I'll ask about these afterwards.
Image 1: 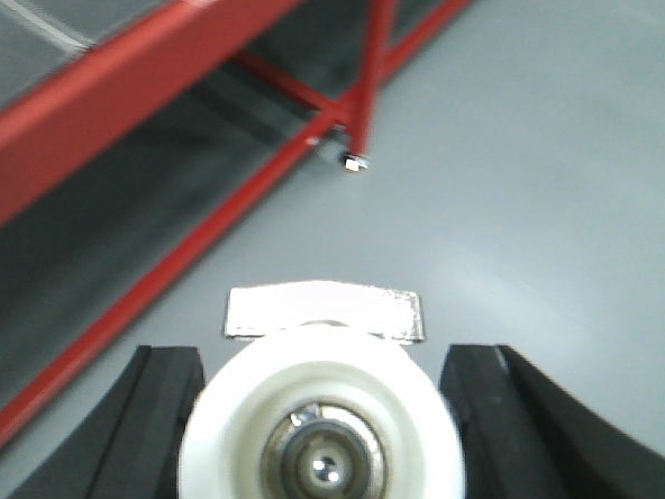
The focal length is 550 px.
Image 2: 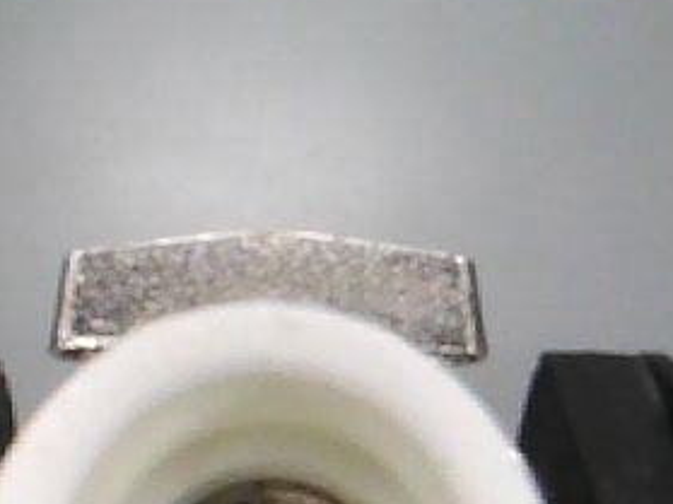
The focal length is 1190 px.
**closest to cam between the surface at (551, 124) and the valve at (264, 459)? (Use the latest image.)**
The valve at (264, 459).

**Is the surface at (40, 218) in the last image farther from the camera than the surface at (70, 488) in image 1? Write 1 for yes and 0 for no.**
1

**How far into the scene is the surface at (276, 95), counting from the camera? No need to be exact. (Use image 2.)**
About 133cm.

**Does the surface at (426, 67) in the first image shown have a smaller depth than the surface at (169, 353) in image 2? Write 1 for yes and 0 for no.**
0

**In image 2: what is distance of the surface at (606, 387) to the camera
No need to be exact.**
About 11cm.

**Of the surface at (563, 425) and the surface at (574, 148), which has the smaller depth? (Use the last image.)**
The surface at (563, 425).

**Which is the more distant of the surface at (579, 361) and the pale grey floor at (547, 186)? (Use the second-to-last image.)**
The pale grey floor at (547, 186).

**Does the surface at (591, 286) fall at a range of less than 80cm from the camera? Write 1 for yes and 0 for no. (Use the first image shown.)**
0

